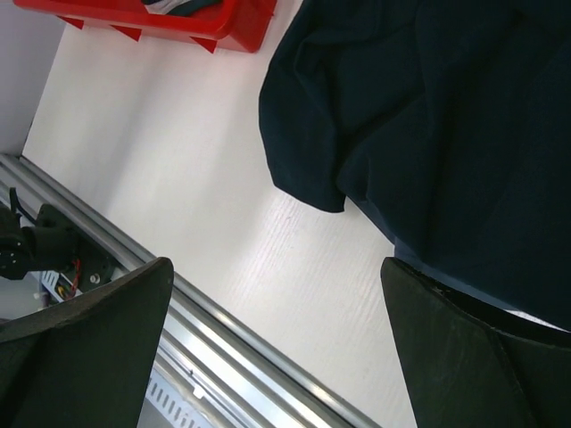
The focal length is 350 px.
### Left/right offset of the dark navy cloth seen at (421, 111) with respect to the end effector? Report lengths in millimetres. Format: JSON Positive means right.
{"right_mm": 93}

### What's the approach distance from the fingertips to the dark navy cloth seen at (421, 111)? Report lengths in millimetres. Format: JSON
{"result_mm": 117}

